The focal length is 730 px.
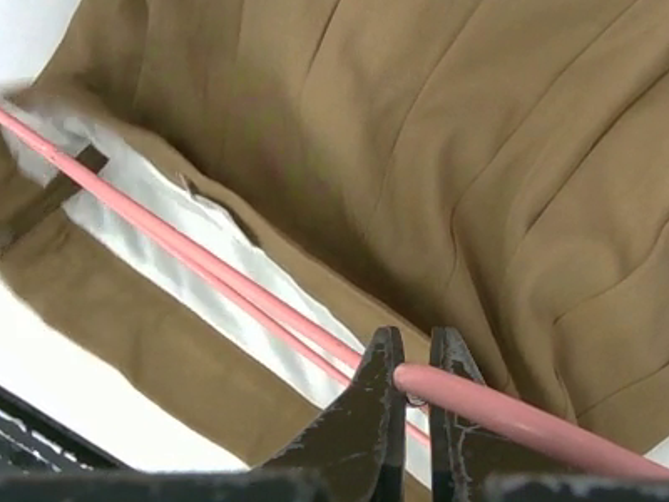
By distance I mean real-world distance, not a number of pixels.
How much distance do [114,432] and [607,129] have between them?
281mm

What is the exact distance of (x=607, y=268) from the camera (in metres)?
0.32

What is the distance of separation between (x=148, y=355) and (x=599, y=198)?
223mm

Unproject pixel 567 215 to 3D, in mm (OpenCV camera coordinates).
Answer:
(106, -16, 318)

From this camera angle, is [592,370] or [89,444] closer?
[592,370]

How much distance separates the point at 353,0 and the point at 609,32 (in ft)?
0.38

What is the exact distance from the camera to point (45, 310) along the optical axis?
0.37m

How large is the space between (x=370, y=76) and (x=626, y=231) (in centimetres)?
13.7

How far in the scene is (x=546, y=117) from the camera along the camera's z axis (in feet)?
1.05

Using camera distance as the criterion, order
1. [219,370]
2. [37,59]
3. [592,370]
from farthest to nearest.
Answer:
[37,59] > [219,370] > [592,370]

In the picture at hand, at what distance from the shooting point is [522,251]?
12.55 inches

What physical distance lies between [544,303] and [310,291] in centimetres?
10.5

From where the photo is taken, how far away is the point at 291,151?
34.2 cm

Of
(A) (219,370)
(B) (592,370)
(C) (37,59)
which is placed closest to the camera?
(B) (592,370)

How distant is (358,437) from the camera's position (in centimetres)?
8.9

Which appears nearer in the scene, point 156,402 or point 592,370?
point 592,370

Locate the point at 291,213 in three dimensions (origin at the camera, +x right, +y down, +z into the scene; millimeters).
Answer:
(-19, -17, 344)

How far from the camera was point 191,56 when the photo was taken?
0.35 m

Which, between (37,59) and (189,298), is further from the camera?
(37,59)

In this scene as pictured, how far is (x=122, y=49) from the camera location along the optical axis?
0.36 metres

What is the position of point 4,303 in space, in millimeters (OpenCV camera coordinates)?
(-167, 27, 394)

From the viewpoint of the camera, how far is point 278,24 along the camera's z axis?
340mm

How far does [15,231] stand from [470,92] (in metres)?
0.23
